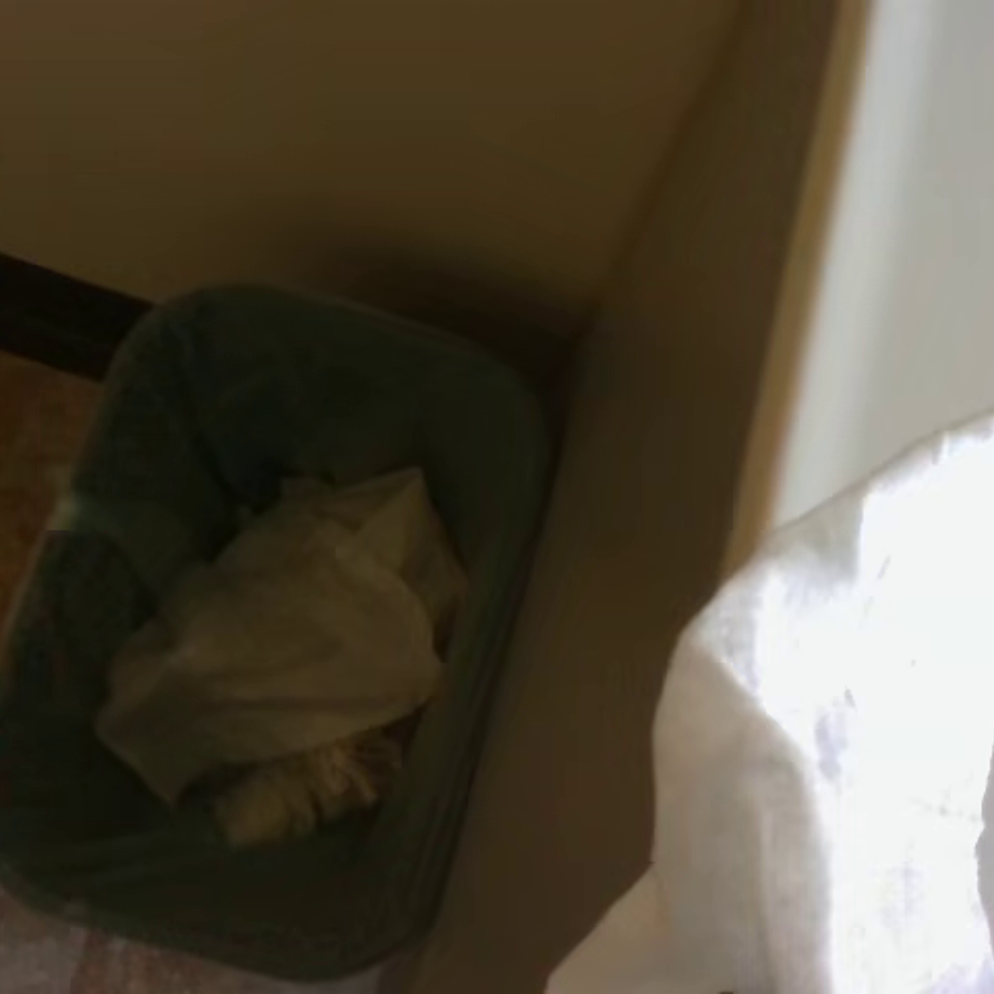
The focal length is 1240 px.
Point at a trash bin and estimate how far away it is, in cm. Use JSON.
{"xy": [245, 388], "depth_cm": 80.8}
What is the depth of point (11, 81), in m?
0.783
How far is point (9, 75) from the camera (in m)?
0.776
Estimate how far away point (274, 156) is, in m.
0.761
